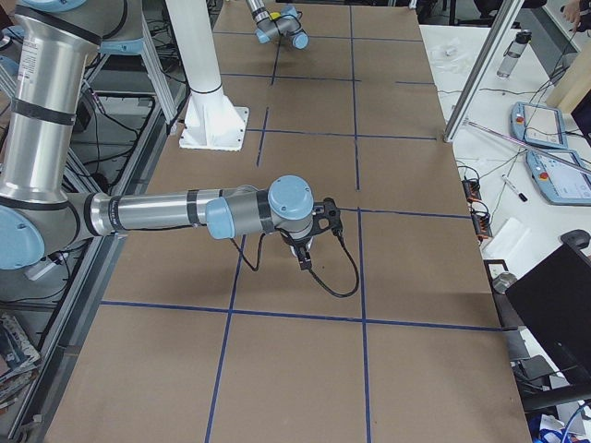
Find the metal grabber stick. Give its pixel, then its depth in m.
(492, 132), 1.631 m
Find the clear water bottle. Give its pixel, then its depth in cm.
(515, 49), 181.1 cm
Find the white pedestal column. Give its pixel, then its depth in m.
(211, 121), 1.370 m
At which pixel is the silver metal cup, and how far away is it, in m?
(503, 281), 1.099 m
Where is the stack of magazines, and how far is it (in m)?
(18, 358), 1.520 m
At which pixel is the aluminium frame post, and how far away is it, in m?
(507, 16), 1.016 m
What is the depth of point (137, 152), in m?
2.43
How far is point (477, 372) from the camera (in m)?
0.93
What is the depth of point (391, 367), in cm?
93.4
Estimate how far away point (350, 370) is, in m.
0.93
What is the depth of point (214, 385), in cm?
91.0
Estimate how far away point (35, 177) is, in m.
0.58
